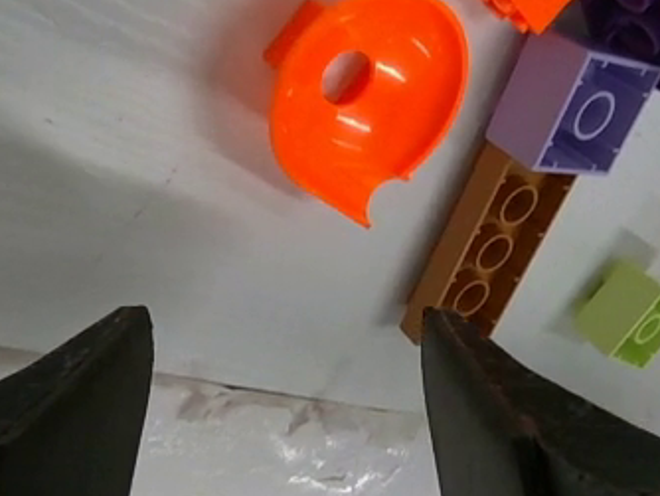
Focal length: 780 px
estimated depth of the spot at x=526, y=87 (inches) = 7.6
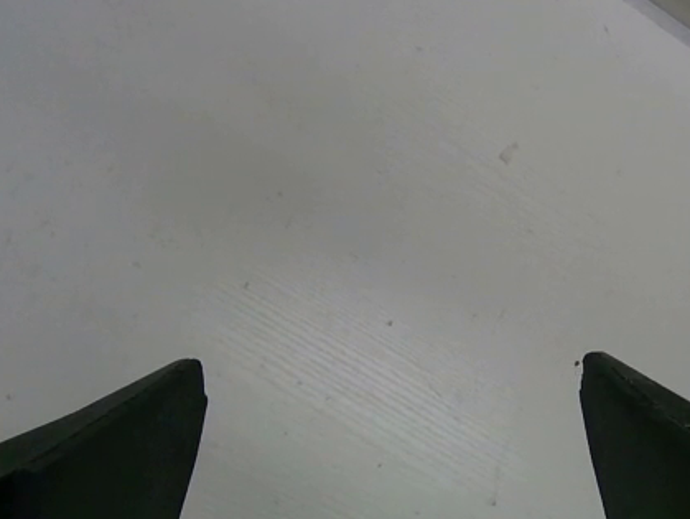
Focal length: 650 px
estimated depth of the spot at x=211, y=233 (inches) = 15.1
